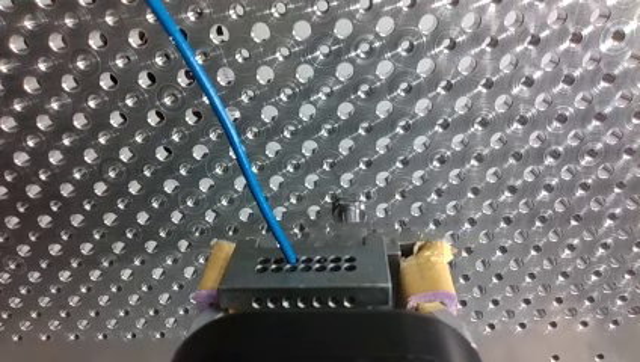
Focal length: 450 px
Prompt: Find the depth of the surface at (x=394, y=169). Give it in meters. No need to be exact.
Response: 0.24 meters

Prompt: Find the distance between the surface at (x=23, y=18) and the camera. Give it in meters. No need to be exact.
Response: 0.21 meters

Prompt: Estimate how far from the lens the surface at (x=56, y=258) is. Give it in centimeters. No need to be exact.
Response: 27 centimeters

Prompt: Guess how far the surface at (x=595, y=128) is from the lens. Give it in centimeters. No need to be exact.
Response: 23 centimeters

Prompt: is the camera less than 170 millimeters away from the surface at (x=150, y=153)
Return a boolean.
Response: False

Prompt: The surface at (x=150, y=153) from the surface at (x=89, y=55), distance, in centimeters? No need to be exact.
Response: 5 centimeters

